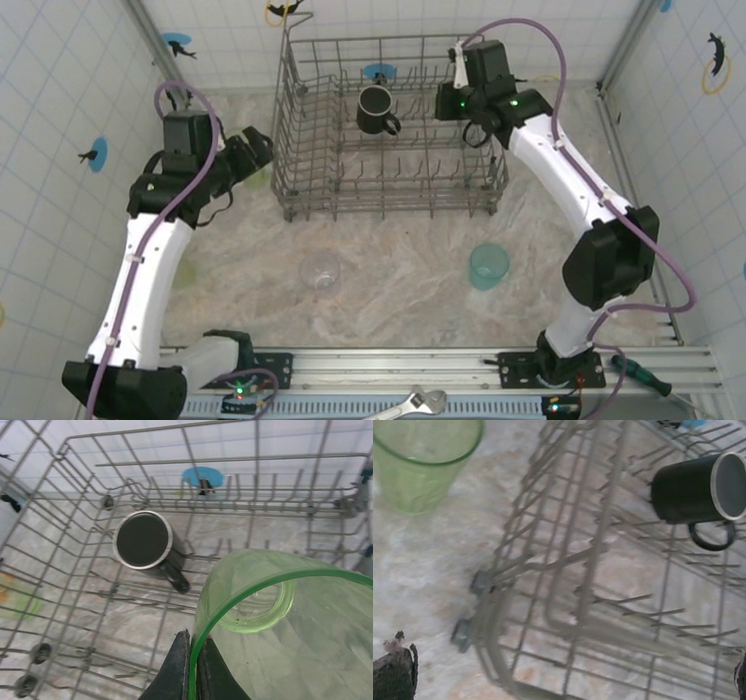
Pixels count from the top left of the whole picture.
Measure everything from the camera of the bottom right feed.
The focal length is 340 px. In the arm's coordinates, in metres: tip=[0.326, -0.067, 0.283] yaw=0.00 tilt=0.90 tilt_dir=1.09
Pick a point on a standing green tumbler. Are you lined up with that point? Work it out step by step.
Standing green tumbler: at (421, 430)
Spot straight below the gripper: (435, 653)
Error right in the image ~ -0.041 m
Error up in the image ~ 0.182 m
Image right, in the arm's axes = (cos(yaw), sin(yaw)) = (cos(0.00), sin(0.00)) = (1.000, 0.000)
Image up, in the arm's axes = (-sin(yaw), cos(yaw)) = (0.000, 1.000)
Move = error right * image right + error up * image up = -0.041 * (1.000, 0.000) + 0.182 * (0.000, 1.000) = (-0.041, 0.182) m
Goal = tip + move = (0.326, -0.067) + (-0.041, 0.182) = (0.285, 0.115) m
Length of the move = sqrt((-0.041)**2 + 0.182**2) = 0.187 m
Lined up (within 0.02 m)? 0.187 >= 0.02, so no
